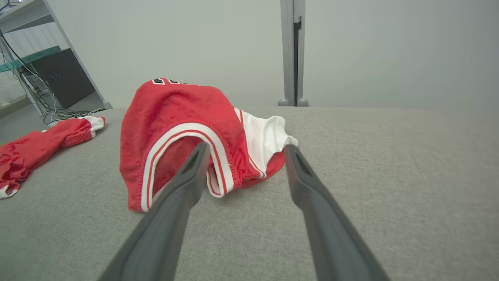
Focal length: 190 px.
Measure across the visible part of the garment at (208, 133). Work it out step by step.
Real size ≈ 22.3 cm
Endpoints: (120, 151), (284, 119)
Size in the image = √((284 - 120)² + (151 - 119)²) = 167 px
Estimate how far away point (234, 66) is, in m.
0.700
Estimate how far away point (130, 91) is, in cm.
94.1
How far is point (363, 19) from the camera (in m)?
0.506
